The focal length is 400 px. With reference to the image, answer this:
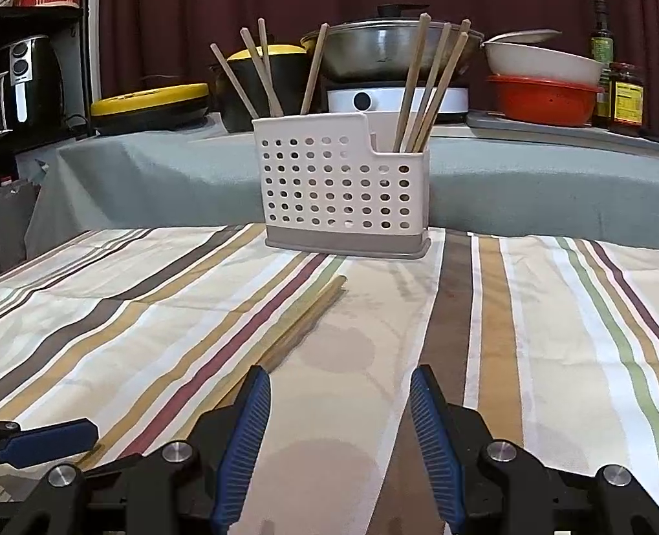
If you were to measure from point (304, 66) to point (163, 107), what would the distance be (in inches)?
12.75

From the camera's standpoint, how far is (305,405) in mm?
211

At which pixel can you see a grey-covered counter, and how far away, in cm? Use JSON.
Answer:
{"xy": [535, 183], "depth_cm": 47.6}

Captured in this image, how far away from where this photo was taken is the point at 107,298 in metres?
0.351

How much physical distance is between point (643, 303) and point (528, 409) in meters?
0.196

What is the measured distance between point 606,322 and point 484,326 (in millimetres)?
106

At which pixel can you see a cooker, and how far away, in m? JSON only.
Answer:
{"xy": [392, 47], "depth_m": 0.534}

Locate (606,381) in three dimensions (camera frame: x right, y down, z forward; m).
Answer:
(0.170, 0.070, 0.195)

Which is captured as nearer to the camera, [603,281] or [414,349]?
[414,349]

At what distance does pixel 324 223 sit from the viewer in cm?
42.4

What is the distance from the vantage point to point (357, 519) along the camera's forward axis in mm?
141

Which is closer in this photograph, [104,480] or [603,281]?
[104,480]

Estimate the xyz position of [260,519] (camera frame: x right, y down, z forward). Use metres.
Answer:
(-0.030, 0.107, 0.143)

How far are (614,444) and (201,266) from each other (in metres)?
0.402

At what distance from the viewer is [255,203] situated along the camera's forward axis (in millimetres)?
613

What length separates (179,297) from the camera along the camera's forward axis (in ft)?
1.145

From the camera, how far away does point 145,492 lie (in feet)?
0.204

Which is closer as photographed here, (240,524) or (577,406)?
(240,524)

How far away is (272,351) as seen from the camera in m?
0.263
